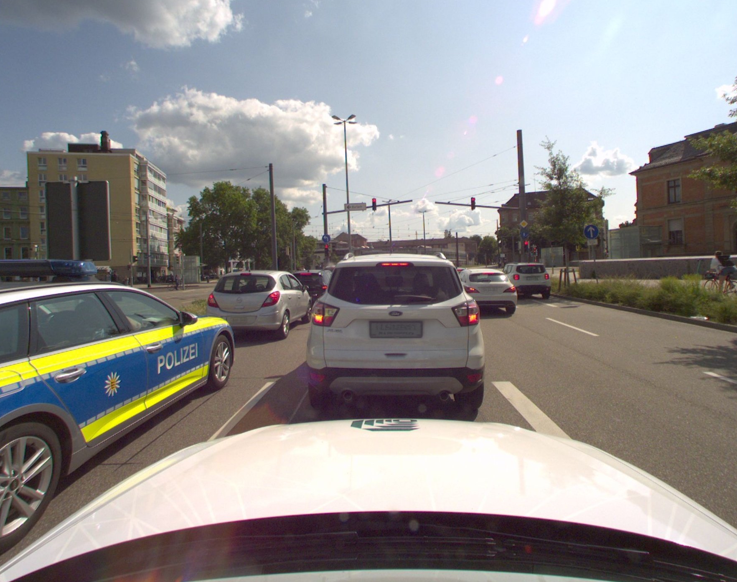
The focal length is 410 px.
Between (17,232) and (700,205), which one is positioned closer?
(700,205)

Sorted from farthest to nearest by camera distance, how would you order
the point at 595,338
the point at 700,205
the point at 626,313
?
the point at 700,205 → the point at 626,313 → the point at 595,338

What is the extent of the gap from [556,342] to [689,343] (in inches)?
93.1

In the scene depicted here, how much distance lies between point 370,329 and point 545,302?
13.9m

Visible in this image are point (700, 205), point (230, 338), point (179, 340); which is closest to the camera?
point (179, 340)

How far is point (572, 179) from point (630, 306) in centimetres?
875

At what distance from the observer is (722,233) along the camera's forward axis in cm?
3658

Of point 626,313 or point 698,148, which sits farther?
point 626,313

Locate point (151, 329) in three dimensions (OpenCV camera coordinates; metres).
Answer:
(-2.01, 0.35, 3.86)

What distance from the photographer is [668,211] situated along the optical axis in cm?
4134

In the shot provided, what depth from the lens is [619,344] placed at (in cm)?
766

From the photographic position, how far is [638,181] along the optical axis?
144ft

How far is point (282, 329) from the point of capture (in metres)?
8.69

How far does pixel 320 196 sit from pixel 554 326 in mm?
20835

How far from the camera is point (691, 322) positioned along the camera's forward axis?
9969 millimetres

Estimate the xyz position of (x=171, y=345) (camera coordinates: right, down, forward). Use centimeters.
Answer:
(-190, 51, 402)

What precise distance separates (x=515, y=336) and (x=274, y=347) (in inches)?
200

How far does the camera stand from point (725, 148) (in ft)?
28.1

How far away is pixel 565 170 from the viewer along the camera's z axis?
1920 cm

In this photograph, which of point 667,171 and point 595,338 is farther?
point 667,171

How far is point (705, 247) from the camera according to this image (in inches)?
1521

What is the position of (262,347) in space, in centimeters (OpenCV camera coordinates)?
(-202, 105, 791)

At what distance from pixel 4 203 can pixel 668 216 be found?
95.8 m
